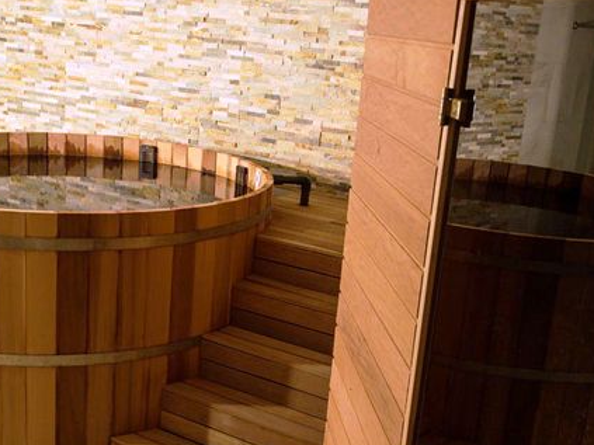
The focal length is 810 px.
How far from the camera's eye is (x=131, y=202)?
473 centimetres

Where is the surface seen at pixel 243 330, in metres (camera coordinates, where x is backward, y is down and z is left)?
(-4.37, 0.59, 0.29)

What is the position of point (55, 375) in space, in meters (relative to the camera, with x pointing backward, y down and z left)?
(-3.84, 0.73, 1.16)

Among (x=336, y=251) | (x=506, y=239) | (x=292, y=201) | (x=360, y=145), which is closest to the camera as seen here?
(x=506, y=239)

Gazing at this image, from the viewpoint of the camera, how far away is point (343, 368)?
2.97m

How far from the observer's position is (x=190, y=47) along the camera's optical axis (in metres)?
6.30

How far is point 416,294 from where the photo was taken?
2.04m

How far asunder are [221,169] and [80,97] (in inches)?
71.1

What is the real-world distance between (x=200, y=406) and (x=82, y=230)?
1049 mm

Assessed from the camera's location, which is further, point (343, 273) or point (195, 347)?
point (195, 347)

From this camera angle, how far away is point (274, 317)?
4.32m

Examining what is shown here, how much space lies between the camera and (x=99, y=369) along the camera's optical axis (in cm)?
390

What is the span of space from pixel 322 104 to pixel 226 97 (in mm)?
803

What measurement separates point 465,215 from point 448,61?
40 cm

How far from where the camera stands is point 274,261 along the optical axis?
460cm

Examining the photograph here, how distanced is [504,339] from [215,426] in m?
2.47

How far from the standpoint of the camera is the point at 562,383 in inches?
58.8

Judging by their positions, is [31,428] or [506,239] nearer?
[506,239]

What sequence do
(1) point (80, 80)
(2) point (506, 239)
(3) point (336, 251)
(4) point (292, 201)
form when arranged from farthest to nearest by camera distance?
(1) point (80, 80) > (4) point (292, 201) > (3) point (336, 251) > (2) point (506, 239)

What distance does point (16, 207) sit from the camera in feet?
14.4

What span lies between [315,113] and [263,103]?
0.43 m

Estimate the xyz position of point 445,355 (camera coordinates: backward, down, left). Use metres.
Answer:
(-1.95, 0.32, -0.36)

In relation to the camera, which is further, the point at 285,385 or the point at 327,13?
the point at 327,13
